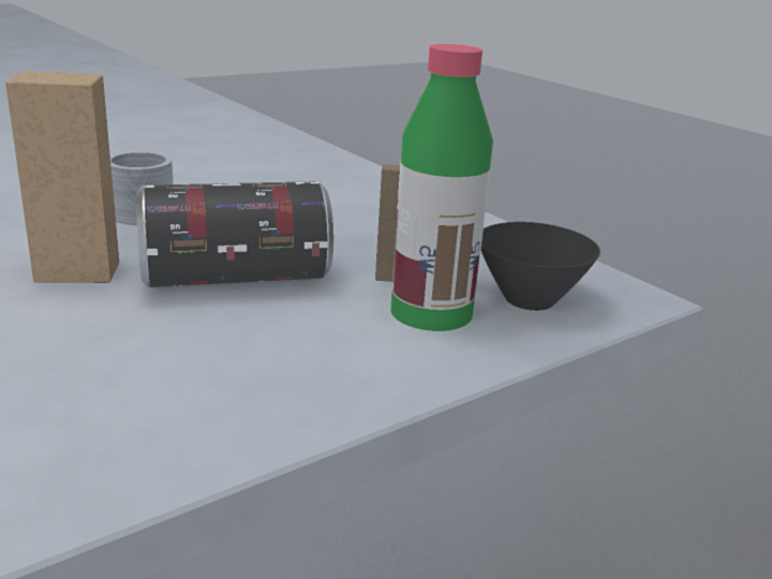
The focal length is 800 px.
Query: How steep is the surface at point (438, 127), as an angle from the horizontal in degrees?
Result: 67
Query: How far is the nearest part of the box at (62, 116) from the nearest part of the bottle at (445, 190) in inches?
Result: 7.3
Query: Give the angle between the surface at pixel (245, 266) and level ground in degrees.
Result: 70
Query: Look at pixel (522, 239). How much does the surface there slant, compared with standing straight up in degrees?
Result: 28
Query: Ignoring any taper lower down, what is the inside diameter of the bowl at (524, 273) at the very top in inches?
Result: 3.1
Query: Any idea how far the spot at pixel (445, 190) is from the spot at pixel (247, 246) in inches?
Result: 5.3
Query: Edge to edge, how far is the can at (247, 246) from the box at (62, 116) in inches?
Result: 0.7
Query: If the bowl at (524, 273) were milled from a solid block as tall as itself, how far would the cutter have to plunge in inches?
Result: 1.5
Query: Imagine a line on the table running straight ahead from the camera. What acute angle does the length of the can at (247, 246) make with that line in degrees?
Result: 74
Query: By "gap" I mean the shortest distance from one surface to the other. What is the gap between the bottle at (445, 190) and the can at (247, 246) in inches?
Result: 1.7
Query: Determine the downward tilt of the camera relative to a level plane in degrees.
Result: 25
